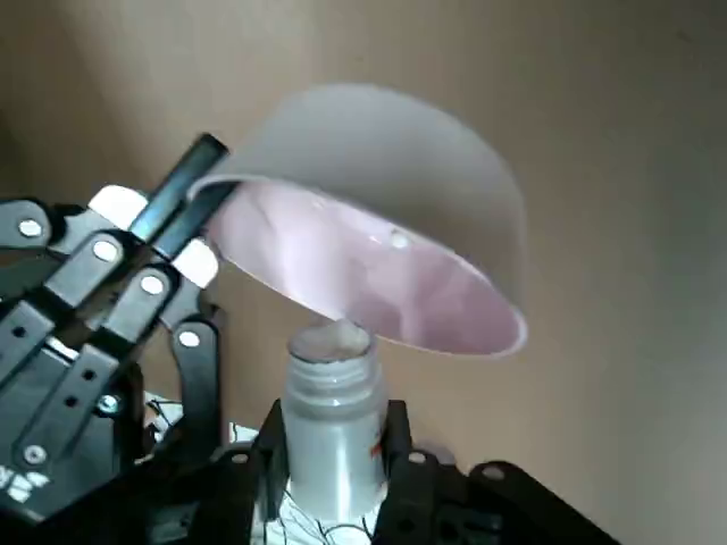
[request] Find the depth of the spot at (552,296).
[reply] It's roughly 14.1 in from the lens.
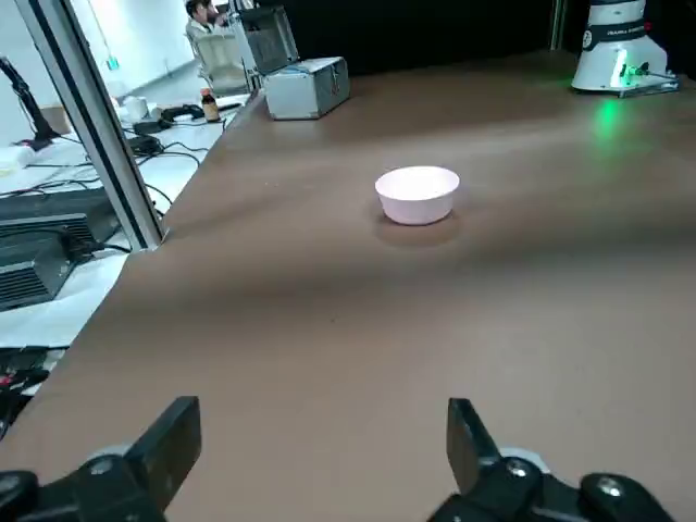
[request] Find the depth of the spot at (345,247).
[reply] It's roughly 22.5 in from the lens.
